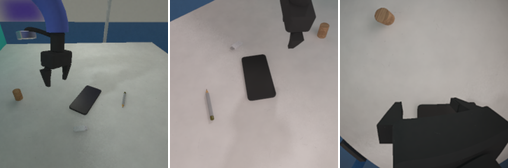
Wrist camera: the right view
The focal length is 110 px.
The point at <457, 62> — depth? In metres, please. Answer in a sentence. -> The camera is separated from the point at <457, 62> by 0.241 meters.
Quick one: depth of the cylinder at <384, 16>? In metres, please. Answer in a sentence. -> The distance from the camera to the cylinder at <384, 16> is 0.160 meters.
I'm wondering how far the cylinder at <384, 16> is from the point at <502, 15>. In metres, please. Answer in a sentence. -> The segment joining the point at <502, 15> and the cylinder at <384, 16> has a length of 0.289 meters.
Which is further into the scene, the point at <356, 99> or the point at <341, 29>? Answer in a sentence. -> Between the point at <356, 99> and the point at <341, 29>, the object deeper in the scene is the point at <356, 99>.
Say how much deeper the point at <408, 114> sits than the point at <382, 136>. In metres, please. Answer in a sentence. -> Seen from the camera, the point at <408, 114> lies further off than the point at <382, 136> by about 0.193 meters.
